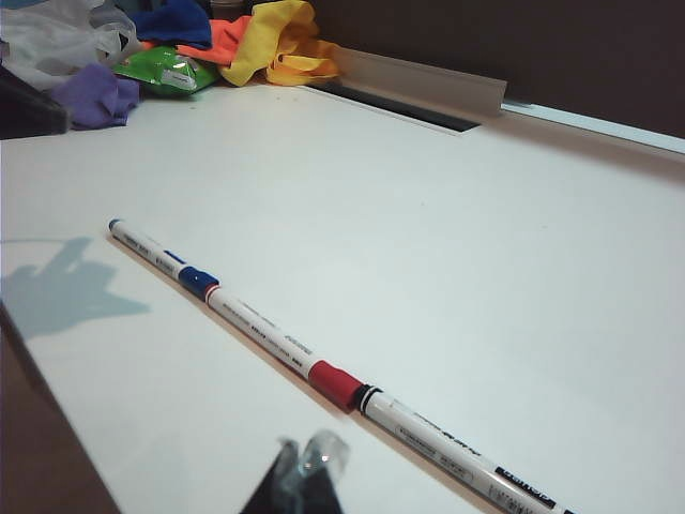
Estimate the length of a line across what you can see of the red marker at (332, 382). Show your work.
Real size ≈ 1.9 cm
Opposite edges: (323, 397), (341, 369)
Size in the image = sqrt((341 - 323)^2 + (397 - 369)^2) = 33 px
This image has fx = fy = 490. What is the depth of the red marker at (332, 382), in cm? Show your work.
Depth = focal length * real size / size in the image = 490 * 1.9 / 33 = 28.2 cm
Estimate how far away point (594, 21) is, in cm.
61.3
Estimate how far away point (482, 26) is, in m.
0.722
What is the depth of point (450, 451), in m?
0.242
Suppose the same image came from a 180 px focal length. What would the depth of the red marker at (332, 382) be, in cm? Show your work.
Depth = focal length * real size / size in the image = 180 * 1.9 / 33 = 10.4 cm
